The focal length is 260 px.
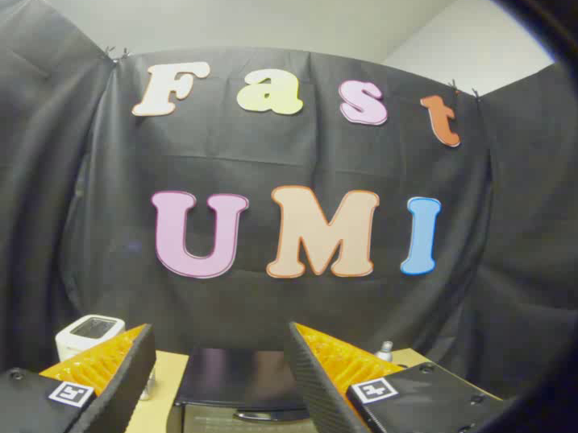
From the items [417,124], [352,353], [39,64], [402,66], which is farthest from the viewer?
[402,66]

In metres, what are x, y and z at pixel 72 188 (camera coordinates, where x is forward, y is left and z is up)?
(0.713, 0.763, 0.126)

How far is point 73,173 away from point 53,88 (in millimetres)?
411

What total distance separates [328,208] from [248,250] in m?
0.296

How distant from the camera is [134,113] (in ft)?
2.744

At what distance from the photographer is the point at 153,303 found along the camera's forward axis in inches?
28.90

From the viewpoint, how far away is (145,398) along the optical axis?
0.420 metres

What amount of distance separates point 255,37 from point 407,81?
35.77 inches

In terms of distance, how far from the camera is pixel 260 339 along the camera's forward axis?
76.3 centimetres

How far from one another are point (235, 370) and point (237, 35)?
1774 millimetres

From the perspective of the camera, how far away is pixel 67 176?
2.231 ft

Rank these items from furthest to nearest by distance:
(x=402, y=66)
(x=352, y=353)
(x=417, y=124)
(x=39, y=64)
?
(x=402, y=66) → (x=417, y=124) → (x=39, y=64) → (x=352, y=353)

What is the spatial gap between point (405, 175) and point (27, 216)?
4.277 ft

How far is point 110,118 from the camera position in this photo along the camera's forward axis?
2.574 ft

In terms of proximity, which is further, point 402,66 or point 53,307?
point 402,66

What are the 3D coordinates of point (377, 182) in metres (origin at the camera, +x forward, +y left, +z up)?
(0.891, -0.318, 0.136)

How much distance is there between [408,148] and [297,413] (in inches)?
39.71

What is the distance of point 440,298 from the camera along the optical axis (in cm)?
86.9

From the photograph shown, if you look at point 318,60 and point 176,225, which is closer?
point 176,225

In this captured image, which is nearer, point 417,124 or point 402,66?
point 417,124

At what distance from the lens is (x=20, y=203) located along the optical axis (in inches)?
18.80

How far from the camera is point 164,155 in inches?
32.18

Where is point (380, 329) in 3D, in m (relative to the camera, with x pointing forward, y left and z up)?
(0.826, -0.353, -0.447)
